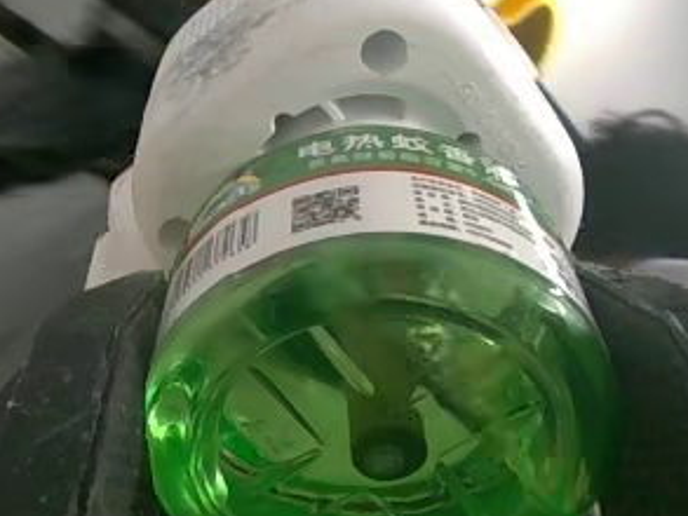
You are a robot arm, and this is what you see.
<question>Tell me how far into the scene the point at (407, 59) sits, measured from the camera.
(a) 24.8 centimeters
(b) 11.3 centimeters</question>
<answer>b</answer>
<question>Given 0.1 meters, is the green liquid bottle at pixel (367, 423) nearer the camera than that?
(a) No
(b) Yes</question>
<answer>b</answer>
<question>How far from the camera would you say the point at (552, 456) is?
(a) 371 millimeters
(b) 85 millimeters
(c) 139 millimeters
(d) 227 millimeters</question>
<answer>b</answer>
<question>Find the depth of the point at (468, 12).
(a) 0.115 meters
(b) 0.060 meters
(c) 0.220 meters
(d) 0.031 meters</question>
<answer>a</answer>
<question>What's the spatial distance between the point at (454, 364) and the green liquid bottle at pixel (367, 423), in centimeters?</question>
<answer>1.0 centimeters</answer>
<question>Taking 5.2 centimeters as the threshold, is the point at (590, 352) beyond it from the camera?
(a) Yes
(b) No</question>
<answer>a</answer>
